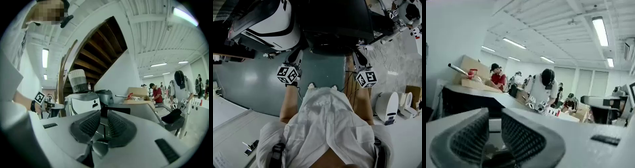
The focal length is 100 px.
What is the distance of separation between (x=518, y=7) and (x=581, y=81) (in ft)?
17.10

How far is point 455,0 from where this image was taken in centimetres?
93.1

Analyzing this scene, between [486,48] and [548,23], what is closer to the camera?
[548,23]

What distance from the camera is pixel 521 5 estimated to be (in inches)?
77.18

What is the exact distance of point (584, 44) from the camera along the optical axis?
137.28 inches

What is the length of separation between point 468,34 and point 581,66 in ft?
20.40

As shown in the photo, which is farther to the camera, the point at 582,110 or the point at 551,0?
the point at 582,110

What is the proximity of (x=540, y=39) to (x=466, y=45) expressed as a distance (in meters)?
3.01

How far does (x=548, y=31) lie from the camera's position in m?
3.13

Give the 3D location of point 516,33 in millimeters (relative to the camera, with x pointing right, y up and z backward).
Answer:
(-456, 1889, -3556)

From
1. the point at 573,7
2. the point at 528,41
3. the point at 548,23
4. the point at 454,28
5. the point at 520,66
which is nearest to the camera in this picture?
the point at 454,28

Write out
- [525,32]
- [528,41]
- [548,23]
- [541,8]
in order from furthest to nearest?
[528,41] > [525,32] > [548,23] > [541,8]

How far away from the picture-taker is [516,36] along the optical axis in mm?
3811

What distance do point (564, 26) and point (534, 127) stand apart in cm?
319.4

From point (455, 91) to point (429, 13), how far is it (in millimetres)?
1419

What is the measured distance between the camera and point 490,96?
68.8cm

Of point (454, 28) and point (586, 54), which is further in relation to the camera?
point (586, 54)

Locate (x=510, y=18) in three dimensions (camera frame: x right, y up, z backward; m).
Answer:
(-0.476, 1.854, -2.480)

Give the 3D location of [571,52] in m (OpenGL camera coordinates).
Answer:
(1.883, 1.308, -4.549)

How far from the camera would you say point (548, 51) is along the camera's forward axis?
16.040 ft

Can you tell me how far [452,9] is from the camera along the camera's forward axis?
95.3 centimetres

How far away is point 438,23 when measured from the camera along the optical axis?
884 mm

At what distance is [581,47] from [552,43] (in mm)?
1147
